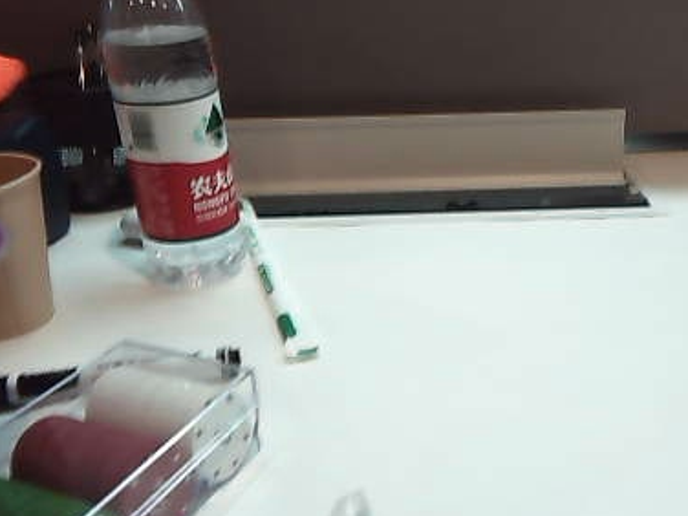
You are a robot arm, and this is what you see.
Nearer to camera: the spot at (637,299), or the spot at (355,427)? The spot at (355,427).
How far from the camera would you say the spot at (266,103) is (cm)? Round it. 73 centimetres.
Tell me if the spot at (496,505) is nearer to the camera than 50 centimetres. Yes or no? Yes.
Camera-to-spot at (588,467) range (cm)? Round it. 36 centimetres.
What is the distance between the spot at (496,505) and the spot at (355,427), measured point to point (cm)? Round it. 9 centimetres.
how far away is the spot at (588,467) from the spot at (637,299)
Report lengths in cm. Round it. 17 centimetres.
Between the spot at (266,103) and the spot at (22,63), how far is it (cm)? Round it. 20 centimetres.
